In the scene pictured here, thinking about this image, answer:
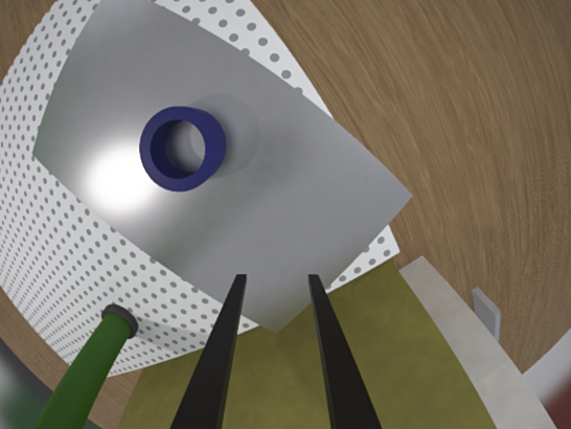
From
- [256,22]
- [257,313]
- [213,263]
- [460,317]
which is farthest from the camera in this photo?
[460,317]

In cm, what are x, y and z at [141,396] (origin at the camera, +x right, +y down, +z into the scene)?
(-53.0, 67.9, 67.5)

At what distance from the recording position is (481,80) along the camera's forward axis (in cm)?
91.8

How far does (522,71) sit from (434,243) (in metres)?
1.216

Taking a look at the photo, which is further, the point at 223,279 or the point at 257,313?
the point at 257,313

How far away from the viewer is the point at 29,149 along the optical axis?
0.312 m

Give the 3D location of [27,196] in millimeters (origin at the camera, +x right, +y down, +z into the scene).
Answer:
(-549, -42, 344)

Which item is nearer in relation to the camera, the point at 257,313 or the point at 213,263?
the point at 213,263

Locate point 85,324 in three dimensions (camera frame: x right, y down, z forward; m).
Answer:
(-0.504, 0.280, 0.462)

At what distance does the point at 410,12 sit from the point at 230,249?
1267 mm

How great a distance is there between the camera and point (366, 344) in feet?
1.588

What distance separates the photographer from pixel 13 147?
1.000 feet

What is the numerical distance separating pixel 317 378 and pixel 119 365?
1.752 ft

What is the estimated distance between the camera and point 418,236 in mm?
1200

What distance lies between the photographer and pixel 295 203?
370mm

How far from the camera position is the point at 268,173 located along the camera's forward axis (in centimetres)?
35.3

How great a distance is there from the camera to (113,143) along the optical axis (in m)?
0.326

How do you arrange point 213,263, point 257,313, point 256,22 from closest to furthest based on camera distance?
point 256,22 → point 213,263 → point 257,313

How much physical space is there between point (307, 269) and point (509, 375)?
0.819 m

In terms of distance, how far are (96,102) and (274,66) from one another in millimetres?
285

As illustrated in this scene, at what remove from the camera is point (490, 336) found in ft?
2.108

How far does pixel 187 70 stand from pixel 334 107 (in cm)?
80.1
